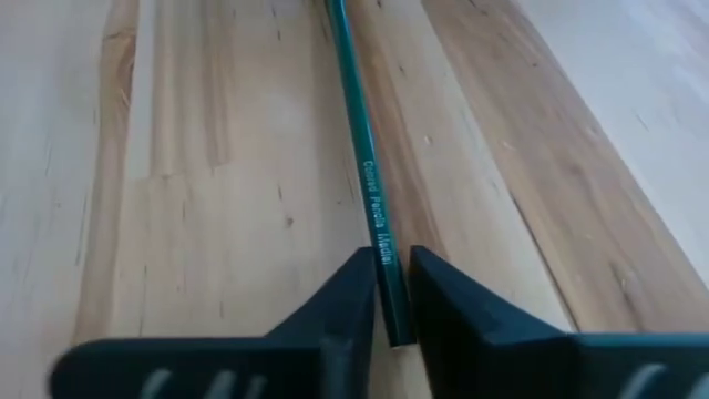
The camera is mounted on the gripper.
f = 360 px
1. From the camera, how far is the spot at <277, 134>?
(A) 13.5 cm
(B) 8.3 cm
(A)
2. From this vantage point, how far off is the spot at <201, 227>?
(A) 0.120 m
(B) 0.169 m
(A)
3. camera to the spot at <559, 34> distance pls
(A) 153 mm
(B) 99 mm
(A)
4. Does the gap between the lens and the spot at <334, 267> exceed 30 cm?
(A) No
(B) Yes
(A)
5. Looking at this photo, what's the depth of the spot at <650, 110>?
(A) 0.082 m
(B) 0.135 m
(B)
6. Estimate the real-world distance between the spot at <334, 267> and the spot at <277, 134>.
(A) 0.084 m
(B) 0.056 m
(B)
